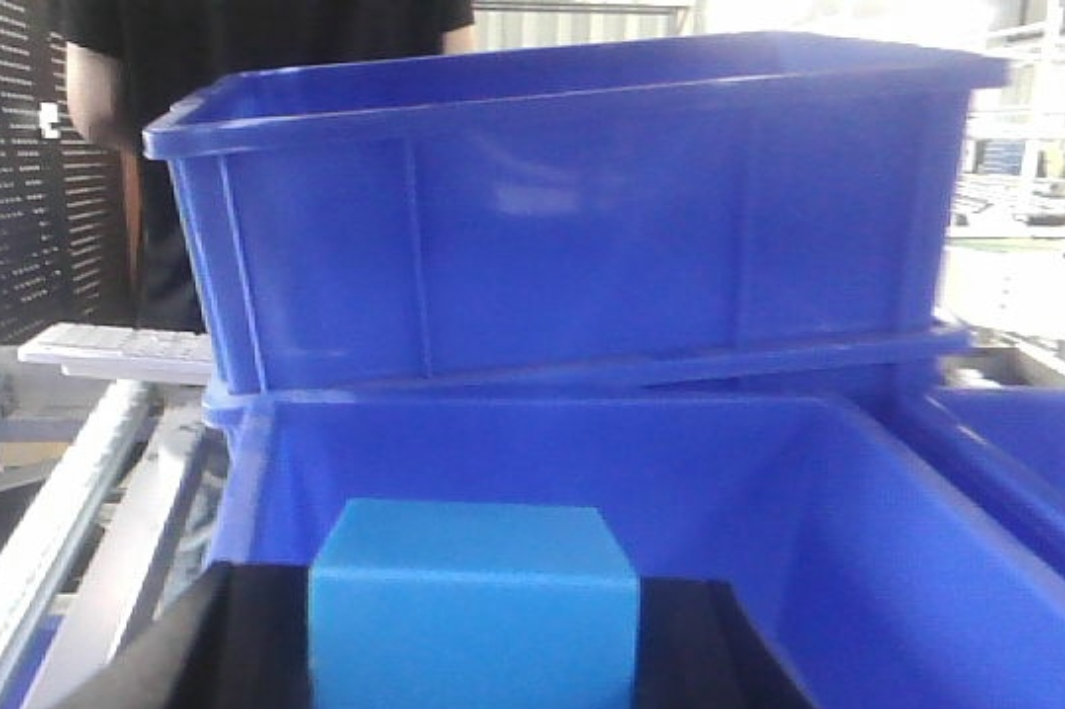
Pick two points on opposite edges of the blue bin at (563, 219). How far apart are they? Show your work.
True size ≈ 43.6 cm
Endpoints: (190, 248), (951, 189)
Size in the image = sqrt((951 - 190)^2 + (248 - 189)^2) = 763 px
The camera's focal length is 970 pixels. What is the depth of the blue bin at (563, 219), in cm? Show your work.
Depth = focal length * true size / size in the image = 970 * 43.6 / 763 = 55.4 cm
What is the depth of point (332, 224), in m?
0.555
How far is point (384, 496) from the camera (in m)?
0.589
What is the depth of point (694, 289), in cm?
57.9
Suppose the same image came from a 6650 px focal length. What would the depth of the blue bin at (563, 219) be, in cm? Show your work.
Depth = focal length * true size / size in the image = 6650 * 43.6 / 763 = 380.0 cm
